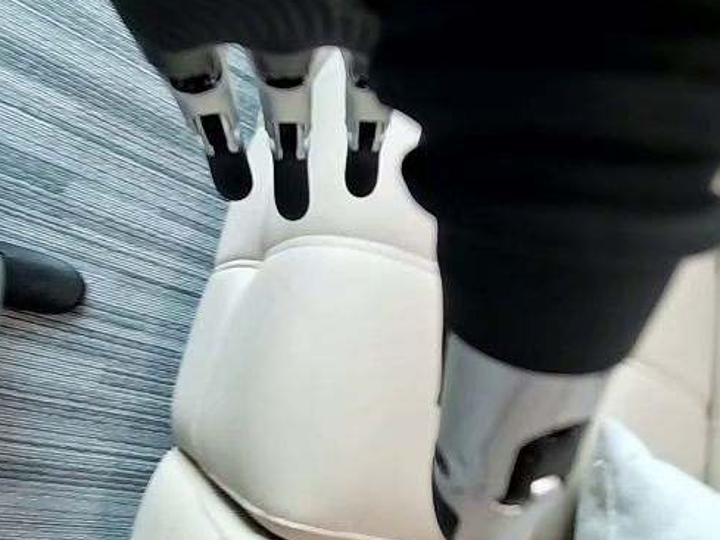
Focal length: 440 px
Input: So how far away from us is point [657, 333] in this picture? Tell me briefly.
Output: The camera is 0.494 meters from point [657, 333].
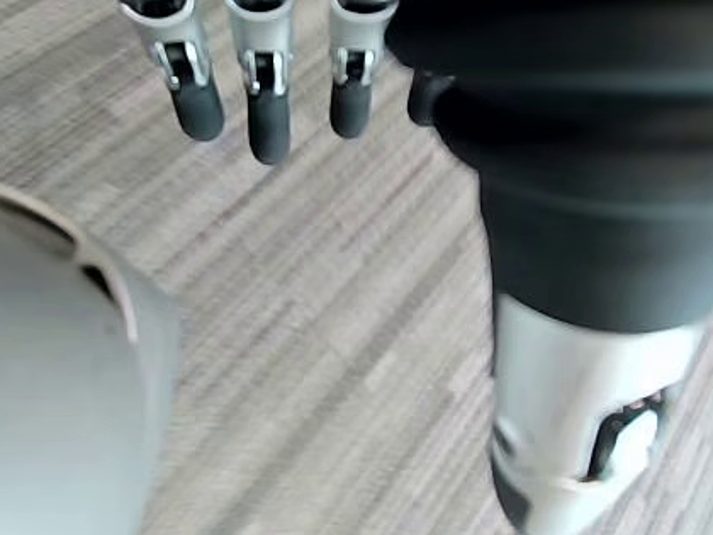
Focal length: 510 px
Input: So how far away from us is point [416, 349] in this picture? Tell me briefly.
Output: The camera is 0.667 meters from point [416, 349].
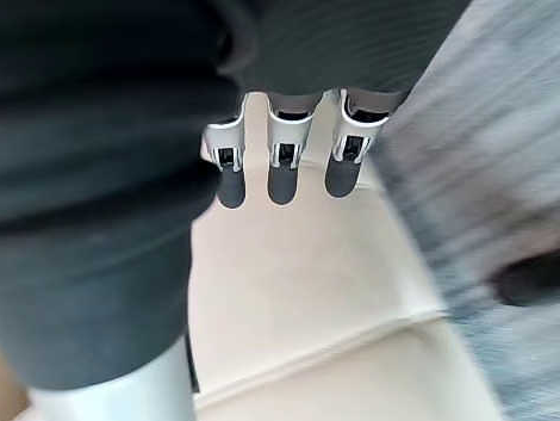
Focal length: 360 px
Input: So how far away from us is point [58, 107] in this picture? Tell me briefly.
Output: The camera is 0.044 meters from point [58, 107].
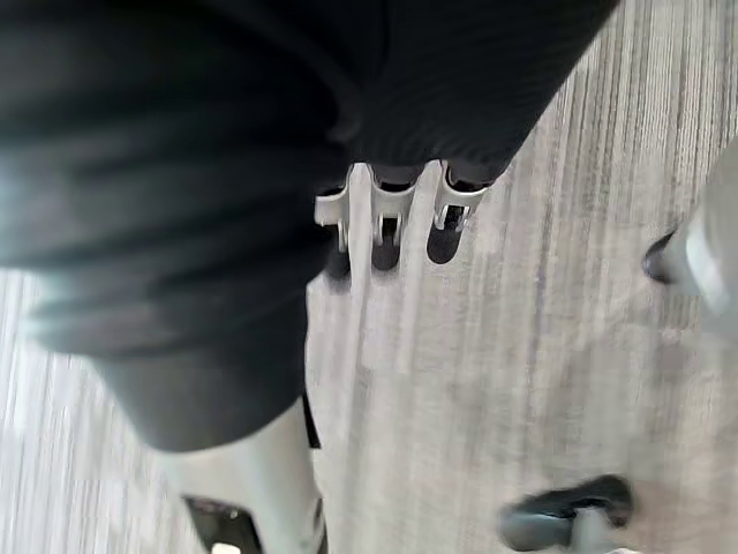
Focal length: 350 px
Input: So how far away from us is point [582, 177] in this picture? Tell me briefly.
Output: The camera is 0.497 meters from point [582, 177].
